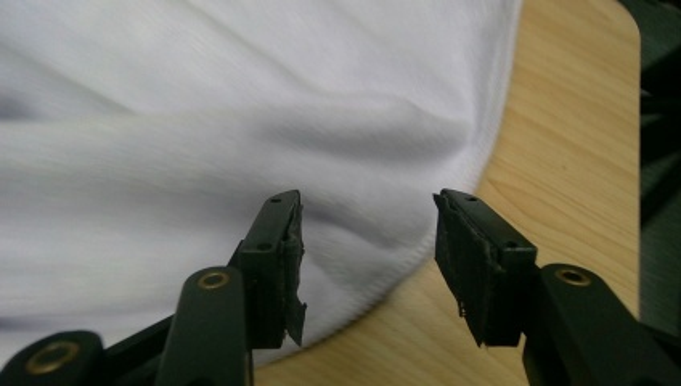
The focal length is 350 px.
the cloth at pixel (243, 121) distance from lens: 129 mm
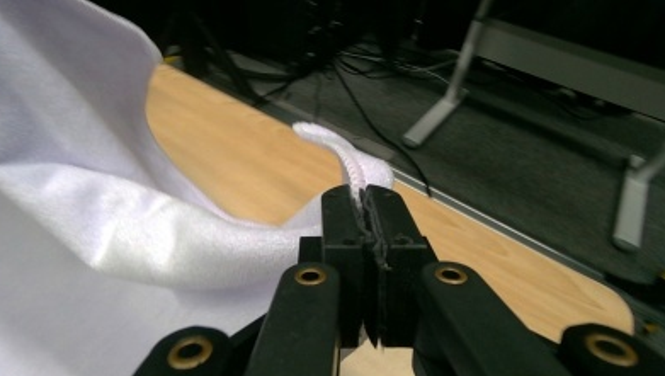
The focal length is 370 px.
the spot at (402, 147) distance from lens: 1444 mm
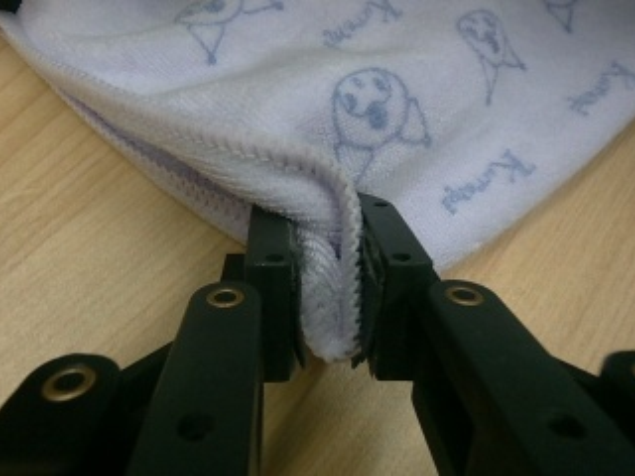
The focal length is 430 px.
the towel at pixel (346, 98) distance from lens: 109 mm
